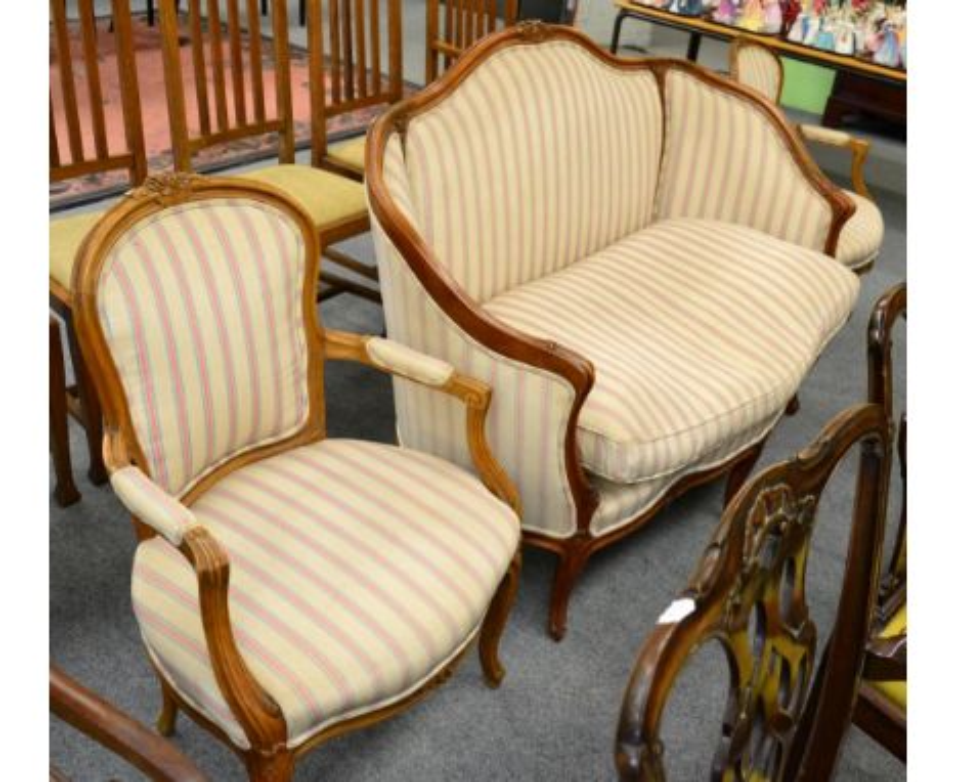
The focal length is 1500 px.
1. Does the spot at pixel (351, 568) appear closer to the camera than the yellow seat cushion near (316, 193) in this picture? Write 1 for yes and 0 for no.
1
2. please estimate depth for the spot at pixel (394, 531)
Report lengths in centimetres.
roughly 247.0 cm
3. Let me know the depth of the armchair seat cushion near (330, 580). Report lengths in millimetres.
roughly 2371 mm
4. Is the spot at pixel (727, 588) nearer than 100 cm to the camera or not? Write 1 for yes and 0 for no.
0
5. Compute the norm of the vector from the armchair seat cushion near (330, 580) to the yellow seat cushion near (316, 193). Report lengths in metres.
roughly 1.253 m
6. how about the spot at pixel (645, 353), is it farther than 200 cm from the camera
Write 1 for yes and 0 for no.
1
